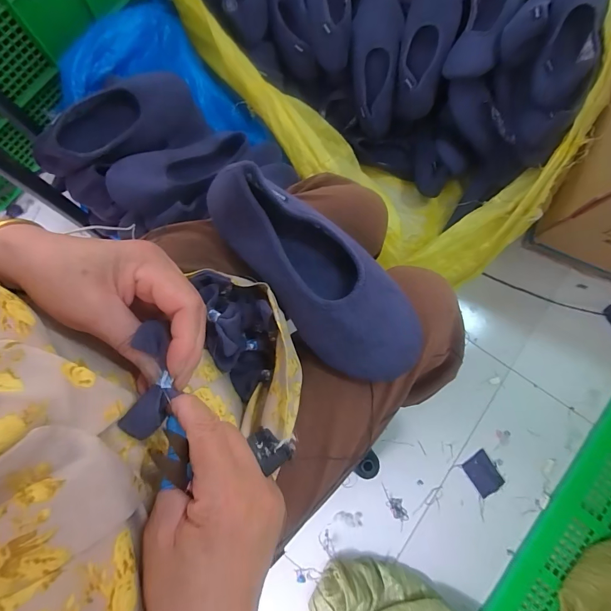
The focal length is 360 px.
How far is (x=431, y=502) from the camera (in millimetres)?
795

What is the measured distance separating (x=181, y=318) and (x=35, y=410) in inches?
3.33

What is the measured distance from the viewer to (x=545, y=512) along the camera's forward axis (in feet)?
2.68

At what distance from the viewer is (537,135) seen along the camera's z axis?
2.348 ft

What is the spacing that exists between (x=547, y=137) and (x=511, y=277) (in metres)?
0.38

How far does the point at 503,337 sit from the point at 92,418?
0.88 meters

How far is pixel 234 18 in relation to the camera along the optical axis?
2.547 feet

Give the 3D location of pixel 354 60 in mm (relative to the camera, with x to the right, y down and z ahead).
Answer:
(109, -553, 800)

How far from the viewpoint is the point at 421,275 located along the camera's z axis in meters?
0.41

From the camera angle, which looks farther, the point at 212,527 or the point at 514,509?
the point at 514,509

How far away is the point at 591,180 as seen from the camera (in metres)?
0.69

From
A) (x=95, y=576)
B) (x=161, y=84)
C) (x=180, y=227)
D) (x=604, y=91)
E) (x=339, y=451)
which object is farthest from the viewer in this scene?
(x=604, y=91)

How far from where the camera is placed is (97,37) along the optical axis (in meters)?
0.65

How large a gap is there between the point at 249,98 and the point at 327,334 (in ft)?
1.93

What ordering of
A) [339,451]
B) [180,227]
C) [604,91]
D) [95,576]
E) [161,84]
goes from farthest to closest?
[604,91] → [161,84] → [180,227] → [339,451] → [95,576]

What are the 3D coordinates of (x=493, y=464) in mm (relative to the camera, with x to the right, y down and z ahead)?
(404, 342, 813)

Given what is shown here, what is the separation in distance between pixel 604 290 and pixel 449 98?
1.886ft

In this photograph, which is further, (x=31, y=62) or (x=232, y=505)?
(x=31, y=62)

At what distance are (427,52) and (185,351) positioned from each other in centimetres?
87.7

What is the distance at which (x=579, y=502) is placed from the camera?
2.614 ft

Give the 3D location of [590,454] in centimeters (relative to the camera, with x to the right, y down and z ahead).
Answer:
(61.2, 32.1, 82.1)

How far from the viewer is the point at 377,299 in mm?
336

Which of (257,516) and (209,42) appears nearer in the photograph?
(257,516)
